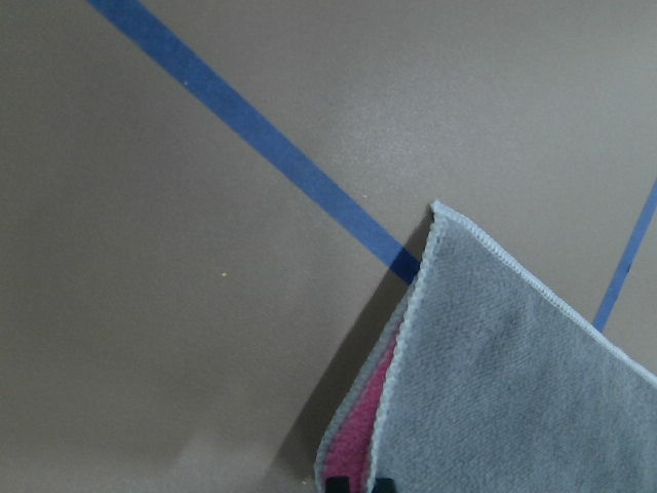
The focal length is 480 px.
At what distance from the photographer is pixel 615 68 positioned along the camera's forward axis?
24.0cm

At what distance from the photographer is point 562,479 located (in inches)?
8.95

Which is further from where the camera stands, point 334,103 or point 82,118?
point 334,103

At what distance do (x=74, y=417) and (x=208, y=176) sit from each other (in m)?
0.079

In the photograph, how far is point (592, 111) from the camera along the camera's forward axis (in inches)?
9.19

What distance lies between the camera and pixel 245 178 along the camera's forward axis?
0.499 ft

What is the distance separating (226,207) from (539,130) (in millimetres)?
149

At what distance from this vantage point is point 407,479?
0.597ft

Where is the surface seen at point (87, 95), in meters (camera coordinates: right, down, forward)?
(-0.066, -0.042, 0.130)

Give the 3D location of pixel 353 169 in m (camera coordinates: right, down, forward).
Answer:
(0.009, -0.028, 0.170)

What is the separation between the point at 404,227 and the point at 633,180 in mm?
152

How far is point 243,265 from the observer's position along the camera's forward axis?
15.3 centimetres

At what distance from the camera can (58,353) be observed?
13.0cm

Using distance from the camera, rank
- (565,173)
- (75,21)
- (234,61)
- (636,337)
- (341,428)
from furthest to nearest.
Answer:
(636,337), (565,173), (341,428), (234,61), (75,21)

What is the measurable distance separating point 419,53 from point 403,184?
0.050 m

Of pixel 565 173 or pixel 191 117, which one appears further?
pixel 565 173

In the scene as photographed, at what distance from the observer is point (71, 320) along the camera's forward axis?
131 millimetres

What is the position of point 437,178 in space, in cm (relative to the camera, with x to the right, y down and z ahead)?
(4.3, -2.8, 18.9)

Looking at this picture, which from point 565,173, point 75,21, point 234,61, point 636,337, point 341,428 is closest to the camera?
point 75,21

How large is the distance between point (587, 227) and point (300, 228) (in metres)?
0.156

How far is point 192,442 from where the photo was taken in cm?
14.8

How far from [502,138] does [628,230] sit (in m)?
0.103

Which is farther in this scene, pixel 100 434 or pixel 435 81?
pixel 435 81
